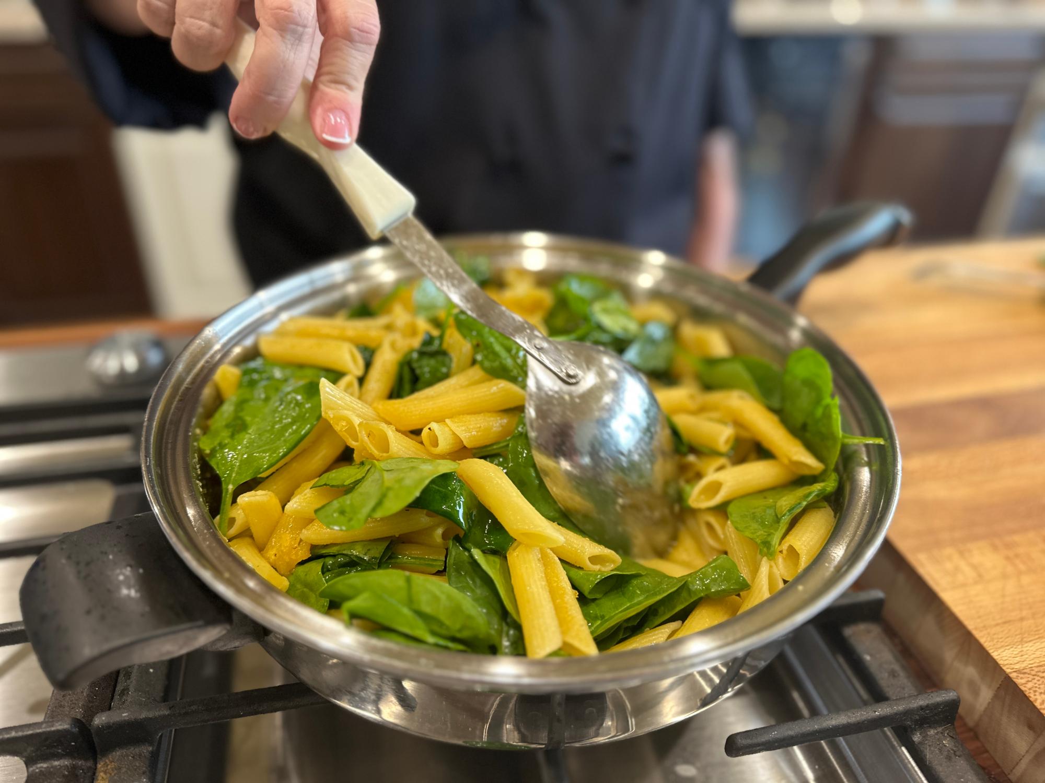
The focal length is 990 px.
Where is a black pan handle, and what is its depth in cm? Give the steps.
Location: (119, 603)
Endpoints: (19, 599), (259, 628)
Apparent size = √((259 - 19)² + (628 - 599)²) = 242 px
Physical size ≈ 7.0 cm
Distance = focal length × physical size / apparent size = 990 × 7.0 / 242 = 28.6 cm
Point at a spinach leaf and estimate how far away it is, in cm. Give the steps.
Location: (260, 423)
Endpoints: (218, 529), (302, 368)
Apparent size = √((302 - 218)² + (529 - 368)²) = 182 px
Physical size ≈ 6.6 cm
Distance = focal length × physical size / apparent size = 990 × 6.6 / 182 = 35.9 cm
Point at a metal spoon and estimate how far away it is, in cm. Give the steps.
Location: (561, 380)
Endpoints: (239, 33), (674, 530)
Apparent size = √((674 - 239)² + (530 - 33)²) = 660 px
Physical size ≈ 24.0 cm
Distance = focal length × physical size / apparent size = 990 × 24.0 / 660 = 36.0 cm
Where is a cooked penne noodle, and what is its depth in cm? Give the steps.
Location: (451, 404)
Endpoints: (380, 414), (524, 393)
Apparent size = √((524 - 380)² + (414 - 393)²) = 146 px
Physical size ≈ 5.4 cm
Distance = focal length × physical size / apparent size = 990 × 5.4 / 146 = 36.6 cm
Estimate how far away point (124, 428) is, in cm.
44.4
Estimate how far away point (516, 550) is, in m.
0.328
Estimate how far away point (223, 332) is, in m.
0.394
